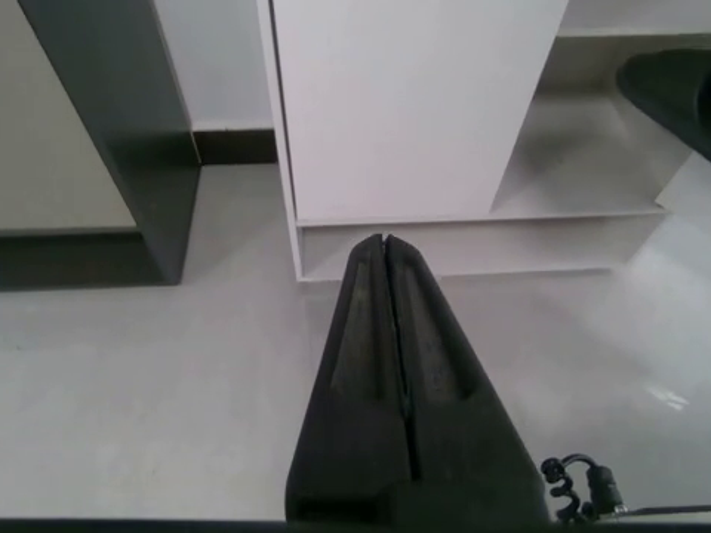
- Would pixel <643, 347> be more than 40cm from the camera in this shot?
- Yes.
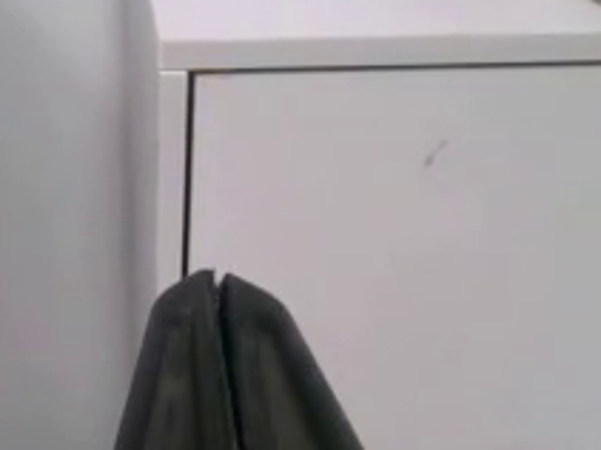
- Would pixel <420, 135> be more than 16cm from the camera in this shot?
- Yes.
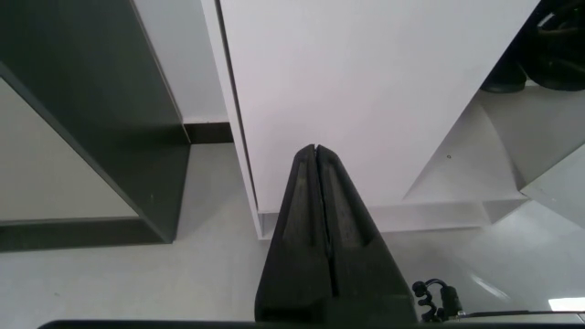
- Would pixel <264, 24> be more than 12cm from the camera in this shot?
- Yes.
